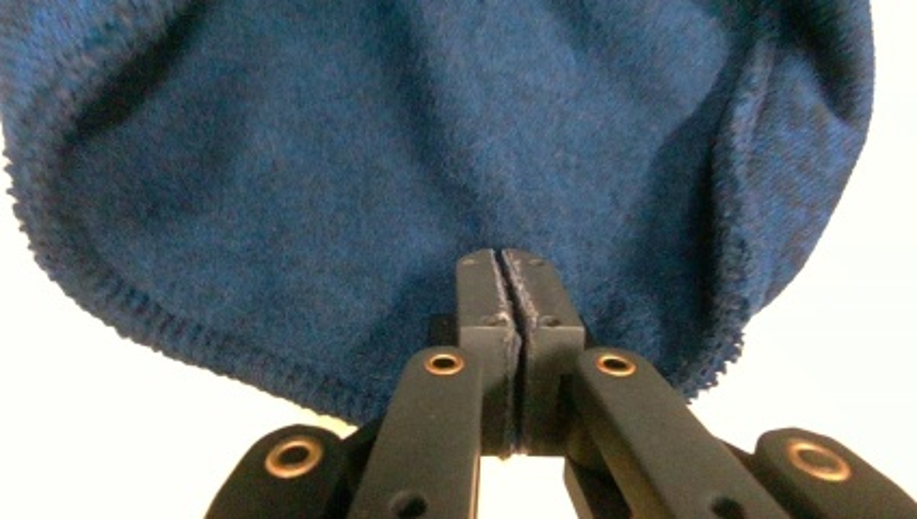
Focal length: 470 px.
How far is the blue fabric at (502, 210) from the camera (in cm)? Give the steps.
Physical span ≈ 17.9 cm
Opposite edges: (18, 210), (831, 210)
Apparent span = 831 - 18 = 813 px
Distance = focal length × physical span / apparent span = 470 × 17.9 / 813 = 10.3 cm
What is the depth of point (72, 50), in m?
0.091
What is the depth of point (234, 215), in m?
0.098
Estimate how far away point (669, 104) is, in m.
0.118
